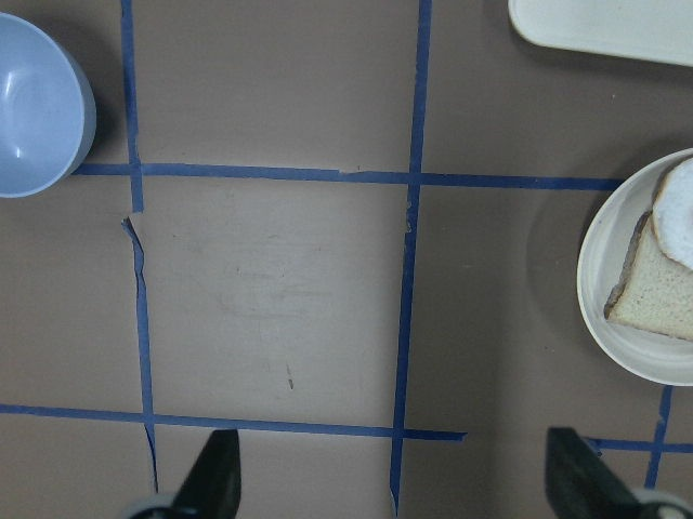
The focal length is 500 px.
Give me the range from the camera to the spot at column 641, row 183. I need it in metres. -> ~0.398 m
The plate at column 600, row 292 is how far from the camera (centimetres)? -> ~42.8 cm
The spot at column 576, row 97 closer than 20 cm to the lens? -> No
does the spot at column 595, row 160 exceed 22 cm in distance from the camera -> Yes
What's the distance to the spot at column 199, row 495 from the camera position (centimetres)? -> ~11.2 cm
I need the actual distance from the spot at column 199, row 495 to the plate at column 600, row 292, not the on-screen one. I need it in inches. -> ~15.8 in
